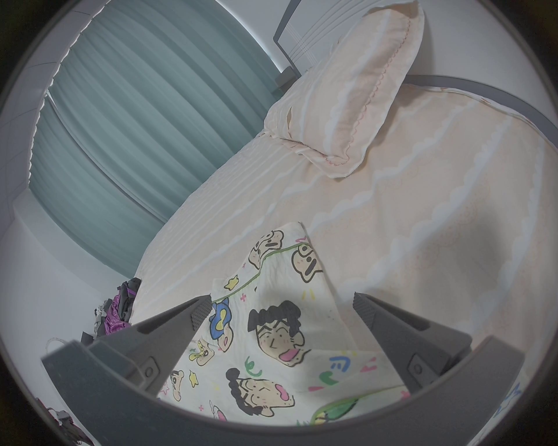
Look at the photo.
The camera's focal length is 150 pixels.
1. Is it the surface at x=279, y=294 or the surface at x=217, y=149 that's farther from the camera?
the surface at x=217, y=149
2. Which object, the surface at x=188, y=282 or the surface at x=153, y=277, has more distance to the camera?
the surface at x=153, y=277
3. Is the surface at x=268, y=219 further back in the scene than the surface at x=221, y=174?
nope
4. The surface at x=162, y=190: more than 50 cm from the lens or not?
yep
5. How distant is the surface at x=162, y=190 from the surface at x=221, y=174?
92.5 cm
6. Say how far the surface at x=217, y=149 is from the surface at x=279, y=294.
132.1 cm
